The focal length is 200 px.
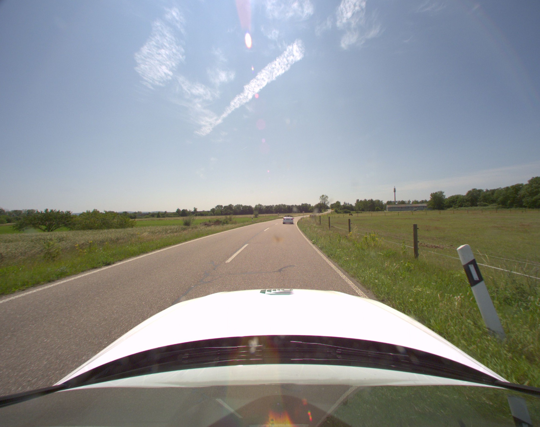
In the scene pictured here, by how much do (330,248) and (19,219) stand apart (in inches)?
1795

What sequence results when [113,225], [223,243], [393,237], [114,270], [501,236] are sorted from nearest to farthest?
[114,270] < [223,243] < [393,237] < [501,236] < [113,225]

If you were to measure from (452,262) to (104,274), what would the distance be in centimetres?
1188

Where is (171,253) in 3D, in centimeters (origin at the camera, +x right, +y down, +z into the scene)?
(-393, 156, 777)

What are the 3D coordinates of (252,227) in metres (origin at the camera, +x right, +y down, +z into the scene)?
(-2.31, 1.68, 22.27)

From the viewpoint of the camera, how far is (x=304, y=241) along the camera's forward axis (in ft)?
36.6

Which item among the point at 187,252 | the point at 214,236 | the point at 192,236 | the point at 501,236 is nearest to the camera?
the point at 187,252

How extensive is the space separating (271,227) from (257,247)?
14.1 m

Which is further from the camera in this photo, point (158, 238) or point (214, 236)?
point (214, 236)

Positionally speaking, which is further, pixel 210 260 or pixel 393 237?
pixel 393 237

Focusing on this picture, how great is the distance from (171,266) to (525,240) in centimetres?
2322

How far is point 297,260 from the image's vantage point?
6443 millimetres

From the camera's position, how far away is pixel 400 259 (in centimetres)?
621

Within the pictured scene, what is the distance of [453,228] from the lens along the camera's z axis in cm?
2388

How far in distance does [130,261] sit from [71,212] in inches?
1536

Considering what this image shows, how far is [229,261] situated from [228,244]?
3551mm

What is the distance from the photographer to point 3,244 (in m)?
12.6

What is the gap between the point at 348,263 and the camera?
5470mm

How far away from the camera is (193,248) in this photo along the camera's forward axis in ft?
29.1

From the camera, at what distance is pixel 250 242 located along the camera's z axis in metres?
10.8

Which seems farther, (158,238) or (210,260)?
(158,238)

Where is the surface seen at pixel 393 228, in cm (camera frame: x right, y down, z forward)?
(1521, 200, 2573)

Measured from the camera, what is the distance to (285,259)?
22.1 ft
